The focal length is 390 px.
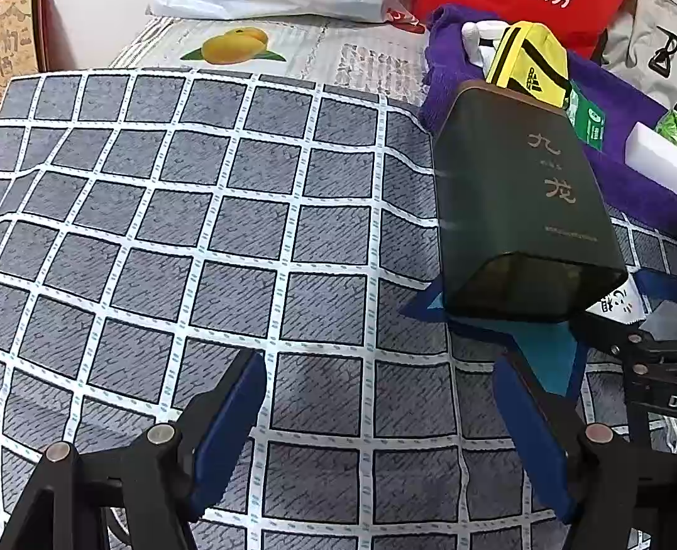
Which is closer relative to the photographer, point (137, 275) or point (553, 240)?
point (553, 240)

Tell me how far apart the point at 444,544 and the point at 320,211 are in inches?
6.62

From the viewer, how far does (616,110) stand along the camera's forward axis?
0.33 m

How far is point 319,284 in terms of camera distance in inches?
7.11

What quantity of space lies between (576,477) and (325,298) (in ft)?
0.43

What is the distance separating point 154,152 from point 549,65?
1.010ft

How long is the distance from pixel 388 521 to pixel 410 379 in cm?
6.4

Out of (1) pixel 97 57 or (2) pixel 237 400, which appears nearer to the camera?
(2) pixel 237 400

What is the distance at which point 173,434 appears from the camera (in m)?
0.08

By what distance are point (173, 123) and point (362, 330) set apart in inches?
6.56

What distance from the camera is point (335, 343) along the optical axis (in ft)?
0.55

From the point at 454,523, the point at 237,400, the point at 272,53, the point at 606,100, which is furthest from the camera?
the point at 606,100

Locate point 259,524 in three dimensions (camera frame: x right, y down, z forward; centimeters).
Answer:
(-3.3, 9.7, 12.6)

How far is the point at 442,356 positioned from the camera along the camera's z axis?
0.563 ft

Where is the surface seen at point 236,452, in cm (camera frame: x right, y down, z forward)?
(-2.7, 4.5, 8.9)

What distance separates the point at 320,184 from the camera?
0.21 metres

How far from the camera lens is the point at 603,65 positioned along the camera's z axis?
36.5cm

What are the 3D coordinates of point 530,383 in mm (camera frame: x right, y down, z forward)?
(49, 29, 89)

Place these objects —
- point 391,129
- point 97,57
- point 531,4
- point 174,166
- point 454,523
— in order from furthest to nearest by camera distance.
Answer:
point 97,57 → point 531,4 → point 391,129 → point 174,166 → point 454,523

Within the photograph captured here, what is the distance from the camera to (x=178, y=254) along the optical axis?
18.1 cm

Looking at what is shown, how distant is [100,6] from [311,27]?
39.0cm

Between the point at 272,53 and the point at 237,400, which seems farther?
the point at 272,53

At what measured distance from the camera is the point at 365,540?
0.13m
